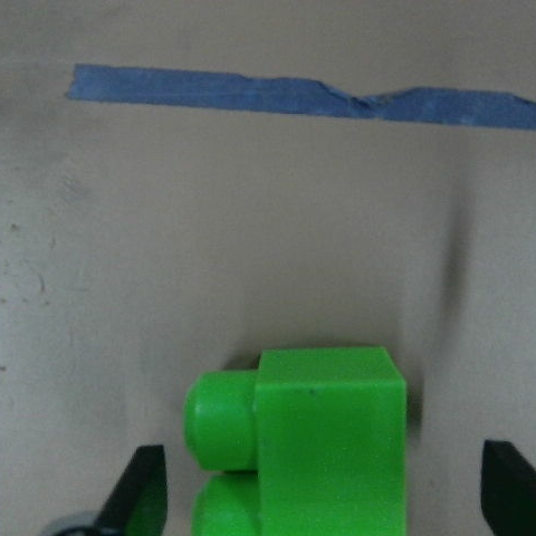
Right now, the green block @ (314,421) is 0.04 meters from the gripper tips.
